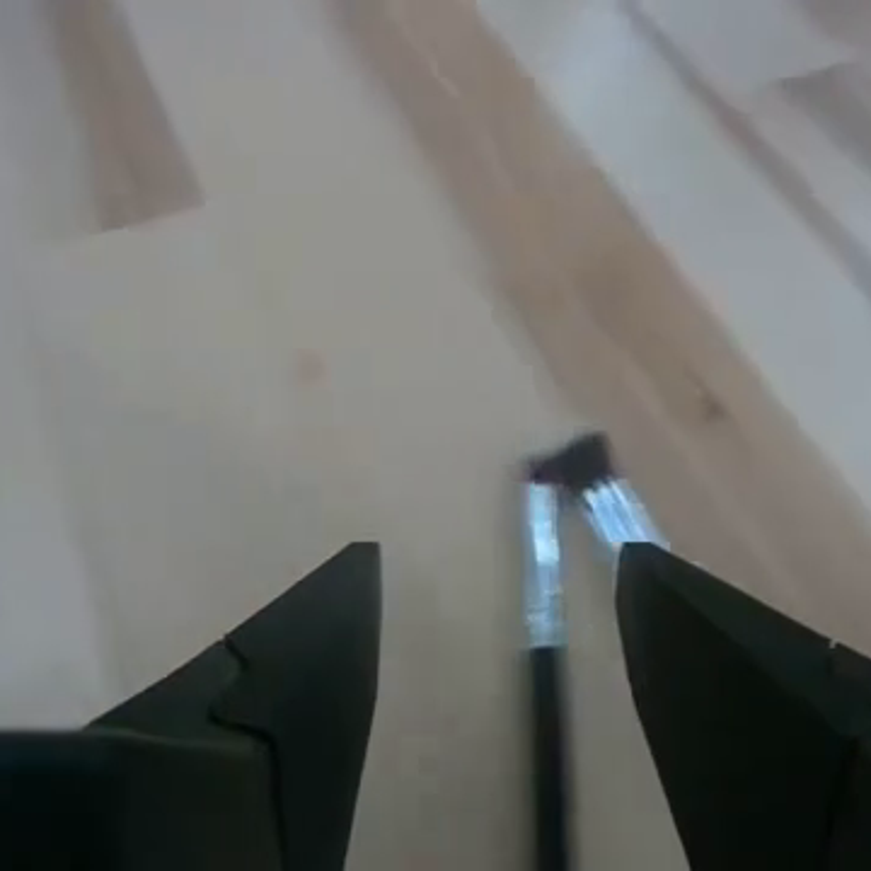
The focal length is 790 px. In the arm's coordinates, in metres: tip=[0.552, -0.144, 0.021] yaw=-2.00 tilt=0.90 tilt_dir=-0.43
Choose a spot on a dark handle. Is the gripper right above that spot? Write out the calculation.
Dark handle: at (548, 705)
Going straight down, the gripper lands at: (504, 637)
Gap right in the image ≈ 0.006 m
Gap up in the image ≈ -0.010 m
Image right, in the arm's axes = (cos(yaw), sin(yaw)) = (cos(-2.00), sin(-2.00)) = (-0.416, -0.909)
Image up, in the arm's axes = (-sin(yaw), cos(yaw)) = (0.909, -0.416)
Move = gap right × image right + gap up × image up = 0.006 × (-0.416, -0.909) + (-0.010) × (0.909, -0.416) = (-0.012, -0.001) m
New position = tip + move = (0.552, -0.144) + (-0.012, -0.001) = (0.540, -0.145) m
Distance to move = √((-0.012)² + (-0.001)²) = 0.012 m
Lined up (within 0.02 m)? 0.012 < 0.02, so yes
